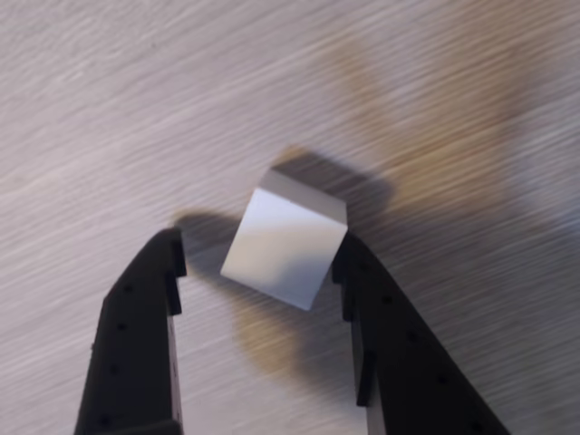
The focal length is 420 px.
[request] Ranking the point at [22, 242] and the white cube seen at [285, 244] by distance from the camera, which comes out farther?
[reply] The point at [22, 242]
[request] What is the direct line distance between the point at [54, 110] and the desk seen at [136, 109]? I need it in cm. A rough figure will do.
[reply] 3 centimetres
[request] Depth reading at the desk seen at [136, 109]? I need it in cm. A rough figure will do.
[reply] 12 centimetres
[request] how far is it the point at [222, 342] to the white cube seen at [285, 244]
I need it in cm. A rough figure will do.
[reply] 6 centimetres
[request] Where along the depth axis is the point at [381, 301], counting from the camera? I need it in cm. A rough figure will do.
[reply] 9 centimetres
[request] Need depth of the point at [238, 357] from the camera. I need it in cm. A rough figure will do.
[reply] 14 centimetres
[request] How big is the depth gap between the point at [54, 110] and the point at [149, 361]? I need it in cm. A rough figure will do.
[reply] 5 centimetres
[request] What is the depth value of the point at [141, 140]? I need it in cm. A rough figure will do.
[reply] 12 centimetres
